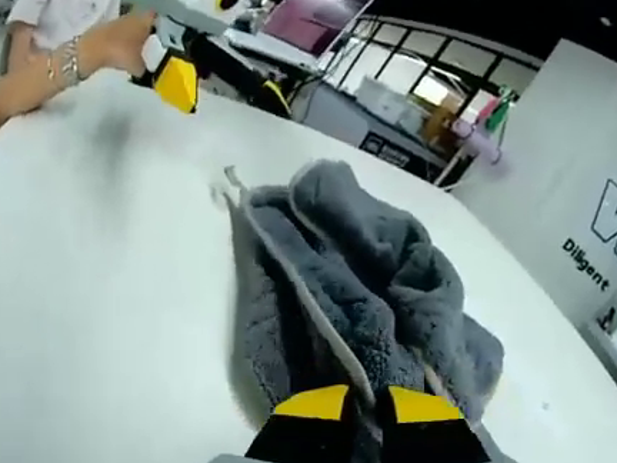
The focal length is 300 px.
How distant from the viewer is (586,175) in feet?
5.37

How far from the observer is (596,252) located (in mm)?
1537

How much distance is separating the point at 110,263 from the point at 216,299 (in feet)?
0.25

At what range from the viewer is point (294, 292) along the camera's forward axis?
0.18 m

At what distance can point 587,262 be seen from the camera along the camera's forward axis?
5.218 ft

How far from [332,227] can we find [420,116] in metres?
2.66

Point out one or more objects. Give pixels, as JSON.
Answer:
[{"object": "towel", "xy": [359, 277]}, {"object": "tabletop", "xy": [59, 323]}]

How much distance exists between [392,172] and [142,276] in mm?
702

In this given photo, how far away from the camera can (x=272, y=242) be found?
0.674 ft

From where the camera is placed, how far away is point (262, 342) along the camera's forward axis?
0.16 metres

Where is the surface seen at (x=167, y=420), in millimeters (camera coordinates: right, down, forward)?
(-70, 85, 110)

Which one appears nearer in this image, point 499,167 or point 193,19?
point 193,19

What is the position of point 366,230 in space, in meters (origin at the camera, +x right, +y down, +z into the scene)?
(0.047, -0.001, 0.246)

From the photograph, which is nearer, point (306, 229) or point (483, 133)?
point (306, 229)

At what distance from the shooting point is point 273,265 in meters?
0.20

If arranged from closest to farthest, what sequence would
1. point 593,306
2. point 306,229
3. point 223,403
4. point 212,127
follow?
point 223,403, point 306,229, point 212,127, point 593,306

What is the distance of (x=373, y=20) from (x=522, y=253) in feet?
18.54

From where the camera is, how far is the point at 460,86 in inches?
134.31
